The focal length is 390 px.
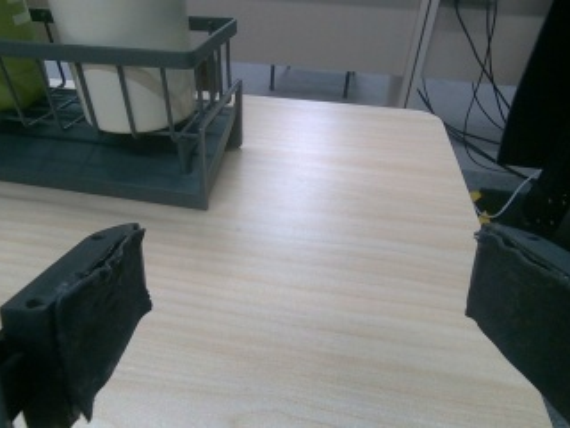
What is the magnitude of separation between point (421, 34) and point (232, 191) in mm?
1364

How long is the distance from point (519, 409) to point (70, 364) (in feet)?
0.591

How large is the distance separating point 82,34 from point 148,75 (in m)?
0.041

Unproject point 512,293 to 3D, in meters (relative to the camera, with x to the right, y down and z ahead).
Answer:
(0.048, 0.017, 0.084)

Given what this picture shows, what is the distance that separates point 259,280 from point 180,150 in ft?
0.352

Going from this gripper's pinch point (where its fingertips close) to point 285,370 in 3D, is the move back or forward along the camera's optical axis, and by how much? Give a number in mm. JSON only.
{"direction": "forward", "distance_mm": 63}

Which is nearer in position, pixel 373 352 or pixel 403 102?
pixel 373 352

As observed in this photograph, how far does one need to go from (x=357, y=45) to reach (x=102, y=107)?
55.24 inches

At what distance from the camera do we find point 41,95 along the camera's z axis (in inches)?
11.79

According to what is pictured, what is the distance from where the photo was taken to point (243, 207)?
272 millimetres

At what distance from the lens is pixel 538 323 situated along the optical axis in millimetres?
77

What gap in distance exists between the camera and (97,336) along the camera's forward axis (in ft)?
0.227

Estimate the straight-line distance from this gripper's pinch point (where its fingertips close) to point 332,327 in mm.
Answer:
99

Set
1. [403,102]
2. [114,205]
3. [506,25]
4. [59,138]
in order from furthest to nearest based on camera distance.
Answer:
[403,102]
[506,25]
[59,138]
[114,205]

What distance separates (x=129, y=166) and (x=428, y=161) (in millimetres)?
242

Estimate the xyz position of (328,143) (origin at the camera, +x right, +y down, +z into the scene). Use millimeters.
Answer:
(39, -64, 355)

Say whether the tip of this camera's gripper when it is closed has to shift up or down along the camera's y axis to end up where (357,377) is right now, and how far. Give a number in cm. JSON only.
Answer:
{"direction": "down", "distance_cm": 6.7}

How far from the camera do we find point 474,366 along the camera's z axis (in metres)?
0.182

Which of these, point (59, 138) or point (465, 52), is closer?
point (59, 138)

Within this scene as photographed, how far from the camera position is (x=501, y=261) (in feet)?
0.284

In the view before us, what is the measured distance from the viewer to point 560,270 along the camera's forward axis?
74 millimetres

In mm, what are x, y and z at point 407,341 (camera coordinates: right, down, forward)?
(59, 62, 191)

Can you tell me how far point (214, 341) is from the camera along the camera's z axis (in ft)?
0.608

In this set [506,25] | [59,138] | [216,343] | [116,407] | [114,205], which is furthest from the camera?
[506,25]

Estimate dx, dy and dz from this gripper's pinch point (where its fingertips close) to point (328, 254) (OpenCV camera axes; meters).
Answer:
(0.022, 0.018, 0.126)

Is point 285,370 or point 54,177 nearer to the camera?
point 285,370

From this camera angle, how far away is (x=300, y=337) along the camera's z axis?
190 millimetres
